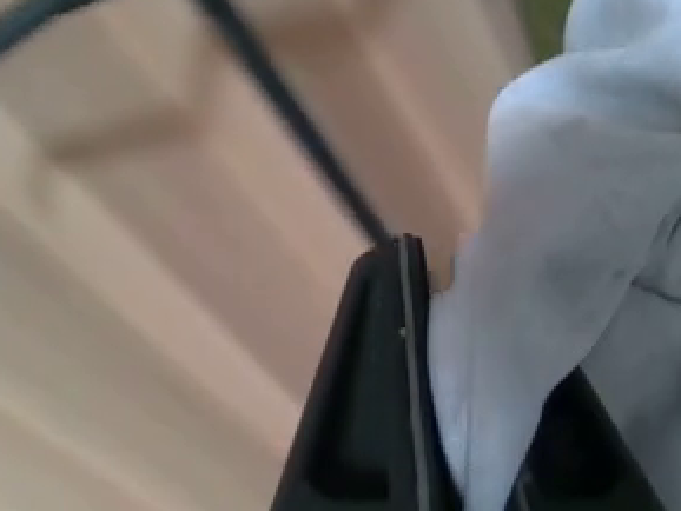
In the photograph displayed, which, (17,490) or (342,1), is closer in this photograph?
(342,1)

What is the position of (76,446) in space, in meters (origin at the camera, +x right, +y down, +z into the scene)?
(-0.299, 0.217, 0.872)

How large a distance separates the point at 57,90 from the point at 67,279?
187mm

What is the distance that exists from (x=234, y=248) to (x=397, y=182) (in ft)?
0.54

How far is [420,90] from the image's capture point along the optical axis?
2.159 feet

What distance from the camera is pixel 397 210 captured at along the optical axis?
2.463ft

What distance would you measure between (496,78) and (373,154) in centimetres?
13.3

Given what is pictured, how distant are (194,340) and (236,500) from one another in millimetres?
297

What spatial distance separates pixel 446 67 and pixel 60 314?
0.43 meters

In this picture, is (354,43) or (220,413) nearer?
(354,43)

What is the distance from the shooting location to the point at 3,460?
881 millimetres

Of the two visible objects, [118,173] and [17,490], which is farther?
[17,490]

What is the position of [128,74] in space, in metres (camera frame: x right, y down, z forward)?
(-0.164, -0.141, 0.612)

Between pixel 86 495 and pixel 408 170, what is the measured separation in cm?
57.3

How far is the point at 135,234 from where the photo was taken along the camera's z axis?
0.71 m

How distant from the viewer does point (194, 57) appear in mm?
610

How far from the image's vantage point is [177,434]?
2.911ft

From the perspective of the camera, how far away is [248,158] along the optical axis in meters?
0.67

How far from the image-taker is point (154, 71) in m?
0.61

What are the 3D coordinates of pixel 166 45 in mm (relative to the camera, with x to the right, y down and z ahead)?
(-132, -159, 599)

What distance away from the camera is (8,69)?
608 mm
